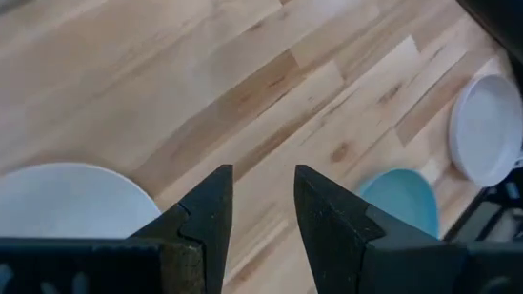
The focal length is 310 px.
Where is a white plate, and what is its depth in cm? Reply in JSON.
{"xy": [489, 119], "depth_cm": 53.9}
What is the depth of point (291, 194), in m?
0.375
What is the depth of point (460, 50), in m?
0.499
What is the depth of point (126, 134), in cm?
29.5
